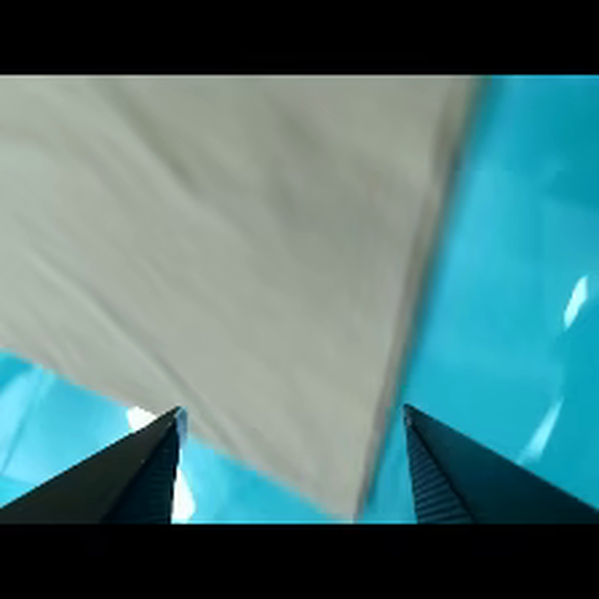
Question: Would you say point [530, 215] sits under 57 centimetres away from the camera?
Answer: yes

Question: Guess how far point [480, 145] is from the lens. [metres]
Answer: 0.225 metres

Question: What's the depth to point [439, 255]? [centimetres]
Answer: 25.6 centimetres

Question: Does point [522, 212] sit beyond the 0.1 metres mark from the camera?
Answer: yes

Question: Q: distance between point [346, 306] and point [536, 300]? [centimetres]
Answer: 8.3 centimetres

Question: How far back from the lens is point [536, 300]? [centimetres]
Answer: 24.7 centimetres

